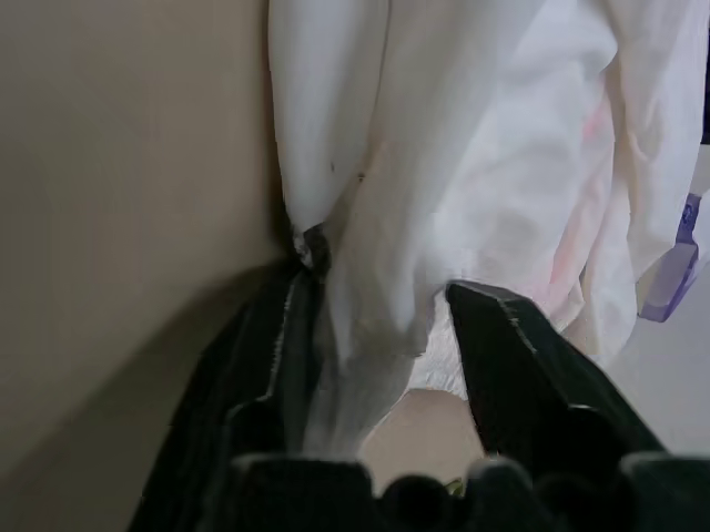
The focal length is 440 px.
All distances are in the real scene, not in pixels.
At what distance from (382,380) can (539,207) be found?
0.085 meters

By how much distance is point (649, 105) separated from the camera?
0.198 meters

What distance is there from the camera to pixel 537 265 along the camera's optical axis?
165 mm

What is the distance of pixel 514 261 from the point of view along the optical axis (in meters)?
0.145

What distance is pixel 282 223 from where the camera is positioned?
9.2 cm

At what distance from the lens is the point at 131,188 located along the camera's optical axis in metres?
0.068

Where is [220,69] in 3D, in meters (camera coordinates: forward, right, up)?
(0.071, -0.022, 0.032)

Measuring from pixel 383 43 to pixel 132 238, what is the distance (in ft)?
0.187

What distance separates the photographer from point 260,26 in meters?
0.073

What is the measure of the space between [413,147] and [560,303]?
0.172m

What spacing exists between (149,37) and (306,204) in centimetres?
3.8

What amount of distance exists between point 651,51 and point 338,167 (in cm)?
16.2

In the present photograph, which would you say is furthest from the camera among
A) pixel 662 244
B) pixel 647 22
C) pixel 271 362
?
pixel 662 244

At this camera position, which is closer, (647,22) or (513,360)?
(513,360)

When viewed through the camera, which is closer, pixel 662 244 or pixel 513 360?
pixel 513 360

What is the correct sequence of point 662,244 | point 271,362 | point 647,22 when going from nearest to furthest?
point 271,362 < point 647,22 < point 662,244

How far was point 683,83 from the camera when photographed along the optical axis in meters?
0.199

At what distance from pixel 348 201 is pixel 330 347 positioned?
3.1 centimetres

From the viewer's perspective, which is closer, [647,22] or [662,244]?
[647,22]

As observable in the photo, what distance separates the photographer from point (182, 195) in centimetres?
7.4

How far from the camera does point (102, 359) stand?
0.237ft

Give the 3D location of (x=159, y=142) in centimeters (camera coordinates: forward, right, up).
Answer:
(6.9, -3.1, 1.9)

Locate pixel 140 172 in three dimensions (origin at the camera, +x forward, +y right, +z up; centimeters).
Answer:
(6.8, -3.3, 1.4)
